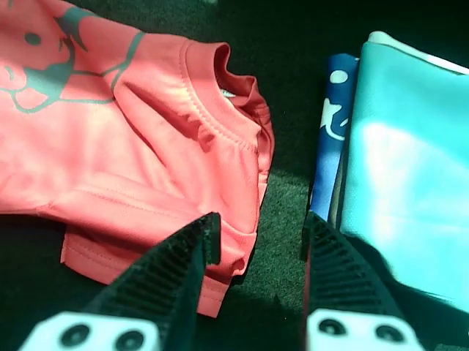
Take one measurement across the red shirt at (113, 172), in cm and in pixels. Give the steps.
True size ≈ 17.0 cm
Endpoints: (86, 276), (150, 33)
Apparent size = √((150 − 86)² + (276 − 33)²) = 251 px
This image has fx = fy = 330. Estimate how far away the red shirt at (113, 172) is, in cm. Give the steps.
Depth = focal length × true size / apparent size = 330 × 17.0 / 251 = 22.4 cm
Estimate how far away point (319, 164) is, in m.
0.223
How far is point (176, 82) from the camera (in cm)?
22.5
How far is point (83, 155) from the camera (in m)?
0.226
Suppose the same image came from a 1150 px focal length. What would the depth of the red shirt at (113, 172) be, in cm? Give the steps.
Depth = focal length × true size / apparent size = 1150 × 17.0 / 251 = 77.9 cm
